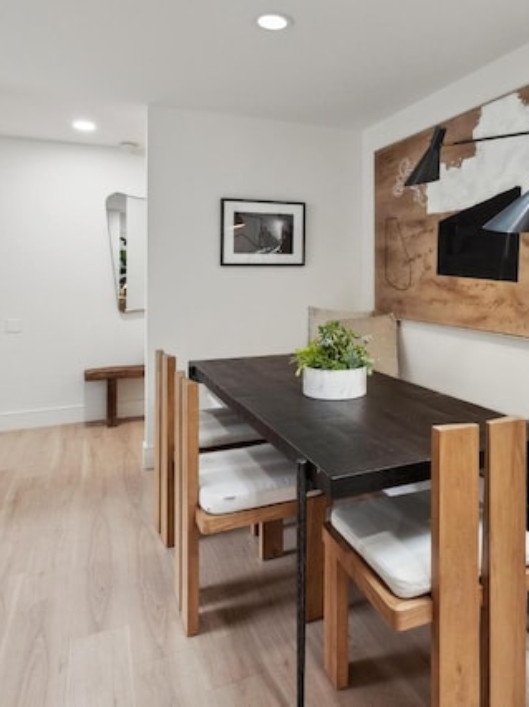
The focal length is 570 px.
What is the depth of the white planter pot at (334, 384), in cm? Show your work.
Endpoints: (301, 384), (367, 384)
True size ~ 24.1 cm
Size in pixels = 367 - 301 = 66 px
Depth = focal length * true size / size in pixels = 570 * 24.1 / 66 = 208.1 cm
